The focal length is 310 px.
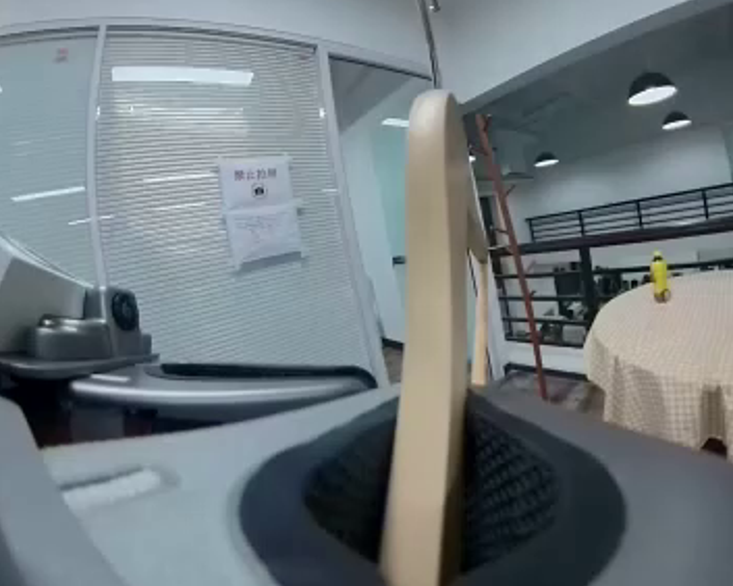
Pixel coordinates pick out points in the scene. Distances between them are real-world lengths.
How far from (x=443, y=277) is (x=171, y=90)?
1.740 meters

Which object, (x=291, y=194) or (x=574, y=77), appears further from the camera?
(x=574, y=77)

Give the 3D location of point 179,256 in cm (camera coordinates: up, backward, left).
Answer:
(12.8, -132.7, 81.6)

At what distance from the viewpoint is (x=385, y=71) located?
1824mm

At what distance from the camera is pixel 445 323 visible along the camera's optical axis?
3.19 inches

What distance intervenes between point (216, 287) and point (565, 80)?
6206mm

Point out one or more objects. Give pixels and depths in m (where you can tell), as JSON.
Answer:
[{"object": "hanger", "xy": [426, 304]}, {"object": "rack", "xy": [511, 246]}, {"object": "checked cloth", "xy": [727, 348], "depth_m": 0.525}]

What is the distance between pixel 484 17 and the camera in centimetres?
168.7

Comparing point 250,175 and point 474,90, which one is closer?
point 250,175

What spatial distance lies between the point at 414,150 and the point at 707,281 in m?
1.701

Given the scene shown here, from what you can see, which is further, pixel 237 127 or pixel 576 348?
pixel 576 348

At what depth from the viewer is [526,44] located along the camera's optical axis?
149.7 cm

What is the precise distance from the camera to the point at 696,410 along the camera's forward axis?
1.676ft

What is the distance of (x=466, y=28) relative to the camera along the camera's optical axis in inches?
72.97

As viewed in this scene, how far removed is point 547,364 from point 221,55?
9.574 feet

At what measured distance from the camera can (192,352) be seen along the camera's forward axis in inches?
54.35

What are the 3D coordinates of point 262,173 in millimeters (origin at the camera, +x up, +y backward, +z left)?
(558, -1468, 525)

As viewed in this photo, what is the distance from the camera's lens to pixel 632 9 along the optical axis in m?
0.857
